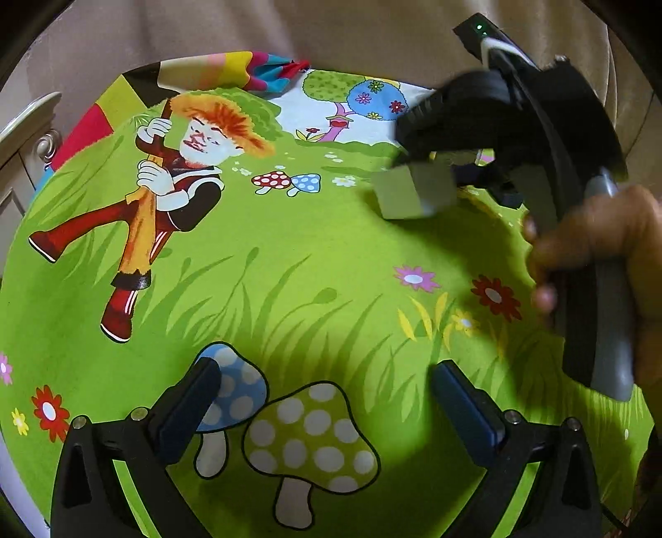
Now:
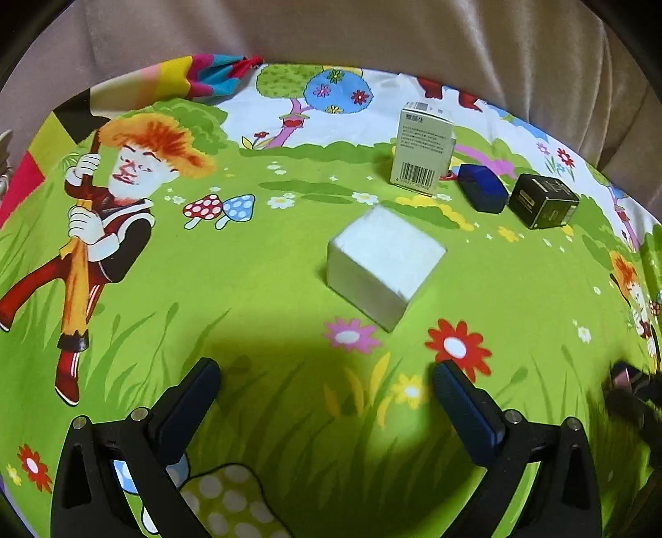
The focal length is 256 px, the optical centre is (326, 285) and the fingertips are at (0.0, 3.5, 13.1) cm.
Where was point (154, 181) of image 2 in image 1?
[221, 153]
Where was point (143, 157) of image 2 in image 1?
[211, 131]
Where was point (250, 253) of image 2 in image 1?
[323, 215]
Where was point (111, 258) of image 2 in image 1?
[180, 210]
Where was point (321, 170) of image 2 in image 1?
[372, 162]
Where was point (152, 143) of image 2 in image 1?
[219, 121]
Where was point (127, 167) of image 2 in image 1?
[197, 137]
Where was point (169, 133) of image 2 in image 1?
[233, 116]
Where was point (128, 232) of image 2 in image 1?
[198, 191]
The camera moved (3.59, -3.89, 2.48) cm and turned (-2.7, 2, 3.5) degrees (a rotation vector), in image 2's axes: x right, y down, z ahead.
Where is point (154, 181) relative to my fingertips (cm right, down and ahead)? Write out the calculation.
In image 1: (221, 153)
Lens distortion: too large to triangulate
Depth by eye: about 17.4 cm
Right of the camera: about -15.2 cm
Down from the camera: about -9.2 cm
Offset = (right, down, depth) - fingertips = (-15.2, -9.2, 17.4) - (0.0, 3.5, 13.1) = (-15.2, -12.7, 4.3) cm
Between the fingers? no
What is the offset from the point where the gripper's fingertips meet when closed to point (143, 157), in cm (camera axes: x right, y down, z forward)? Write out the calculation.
In image 1: (211, 131)
Lens distortion: too large to triangulate
Depth by eye: about 16.7 cm
Right of the camera: about -16.7 cm
Down from the camera: about -11.8 cm
Offset = (right, down, depth) - fingertips = (-16.7, -11.8, 16.7) - (0.0, 3.5, 13.1) = (-16.7, -15.3, 3.6) cm
Between the fingers? no
